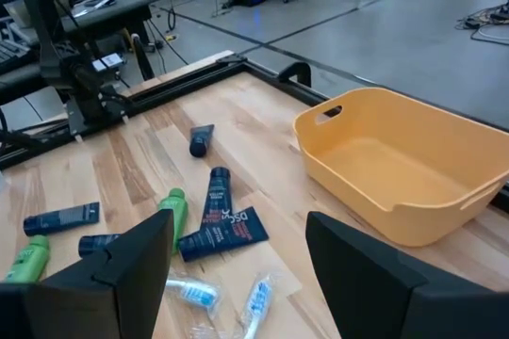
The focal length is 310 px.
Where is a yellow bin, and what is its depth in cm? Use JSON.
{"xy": [411, 161], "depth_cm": 39.7}
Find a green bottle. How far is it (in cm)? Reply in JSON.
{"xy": [29, 262], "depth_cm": 38.4}
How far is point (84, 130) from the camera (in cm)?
65.1
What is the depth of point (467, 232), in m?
0.32
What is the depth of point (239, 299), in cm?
31.4
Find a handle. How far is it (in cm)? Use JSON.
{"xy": [488, 191], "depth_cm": 27.3}
